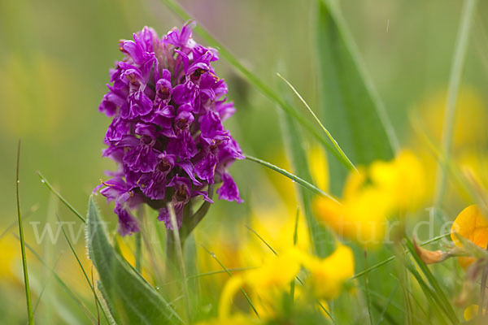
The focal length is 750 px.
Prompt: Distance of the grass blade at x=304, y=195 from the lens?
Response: The grass blade at x=304, y=195 is at a depth of 27 centimeters.

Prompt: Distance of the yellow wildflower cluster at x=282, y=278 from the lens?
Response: The yellow wildflower cluster at x=282, y=278 is at a depth of 18 centimeters.

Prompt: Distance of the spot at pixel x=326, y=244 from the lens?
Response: The spot at pixel x=326, y=244 is at a depth of 27 centimeters.

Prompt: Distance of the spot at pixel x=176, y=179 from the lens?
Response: The spot at pixel x=176, y=179 is at a depth of 22 centimeters.

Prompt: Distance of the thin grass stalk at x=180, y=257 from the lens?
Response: The thin grass stalk at x=180, y=257 is at a depth of 19 centimeters.

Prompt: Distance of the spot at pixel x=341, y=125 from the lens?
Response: The spot at pixel x=341, y=125 is at a depth of 29 centimeters.

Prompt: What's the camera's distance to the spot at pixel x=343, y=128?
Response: In camera coordinates, the spot at pixel x=343, y=128 has a depth of 29 centimeters.

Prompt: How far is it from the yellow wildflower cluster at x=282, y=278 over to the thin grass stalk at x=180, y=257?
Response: The actual distance between the yellow wildflower cluster at x=282, y=278 and the thin grass stalk at x=180, y=257 is close to 3 centimeters.

